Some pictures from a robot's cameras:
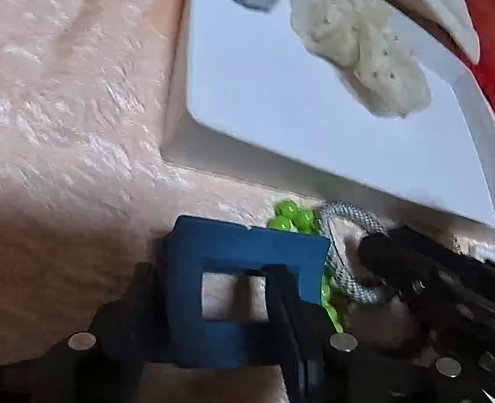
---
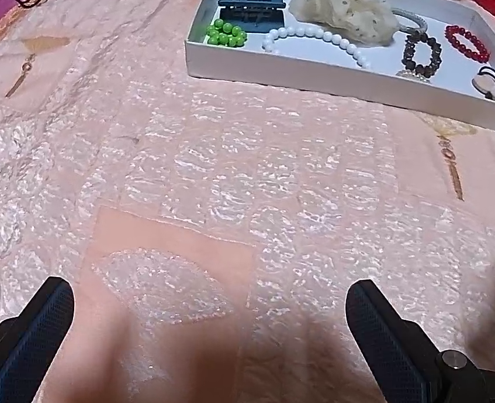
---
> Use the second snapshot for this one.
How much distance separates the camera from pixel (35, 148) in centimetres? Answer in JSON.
{"estimate_cm": 22.7}
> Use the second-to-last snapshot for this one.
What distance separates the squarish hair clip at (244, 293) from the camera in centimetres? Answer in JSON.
{"estimate_cm": 14.2}
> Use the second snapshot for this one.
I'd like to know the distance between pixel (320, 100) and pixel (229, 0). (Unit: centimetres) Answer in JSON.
{"estimate_cm": 14.4}
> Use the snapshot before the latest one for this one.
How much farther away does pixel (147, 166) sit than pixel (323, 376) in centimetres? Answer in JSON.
{"estimate_cm": 6.5}
